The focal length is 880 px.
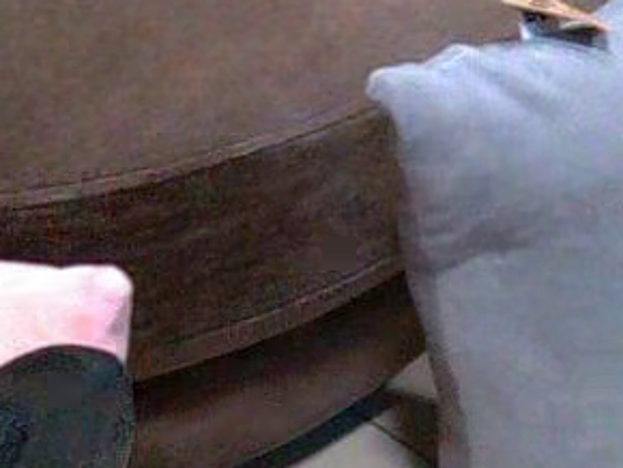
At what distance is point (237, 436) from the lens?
0.578 m

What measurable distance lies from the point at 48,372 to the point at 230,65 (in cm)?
31.8

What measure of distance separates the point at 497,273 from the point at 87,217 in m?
0.181

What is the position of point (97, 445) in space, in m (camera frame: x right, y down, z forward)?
(-0.023, 0.023, 0.092)

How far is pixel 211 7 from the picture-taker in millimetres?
400

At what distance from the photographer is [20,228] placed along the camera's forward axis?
1.221 feet

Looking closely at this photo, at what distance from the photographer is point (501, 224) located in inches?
14.87

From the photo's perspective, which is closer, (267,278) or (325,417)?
(267,278)

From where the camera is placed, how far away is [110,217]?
38.6cm

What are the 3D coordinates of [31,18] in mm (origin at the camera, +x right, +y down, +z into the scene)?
(-121, -92, 388)

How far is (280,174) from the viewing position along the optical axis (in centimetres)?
41.2

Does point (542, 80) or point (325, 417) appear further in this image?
point (325, 417)

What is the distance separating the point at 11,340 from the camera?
324 mm

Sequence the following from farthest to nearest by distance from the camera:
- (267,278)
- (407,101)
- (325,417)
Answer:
(325,417) → (267,278) → (407,101)

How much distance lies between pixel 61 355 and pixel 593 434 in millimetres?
383

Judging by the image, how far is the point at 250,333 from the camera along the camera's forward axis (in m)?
0.491

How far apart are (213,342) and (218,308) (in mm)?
30

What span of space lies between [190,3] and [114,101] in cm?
5.9

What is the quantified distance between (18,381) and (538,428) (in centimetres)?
37.9

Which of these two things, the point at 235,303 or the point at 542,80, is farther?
the point at 235,303

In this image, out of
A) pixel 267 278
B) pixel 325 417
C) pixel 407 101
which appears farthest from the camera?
pixel 325 417

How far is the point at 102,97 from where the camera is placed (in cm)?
37.7

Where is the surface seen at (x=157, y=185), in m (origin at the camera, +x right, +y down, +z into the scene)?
(-0.067, -0.020, 0.385)
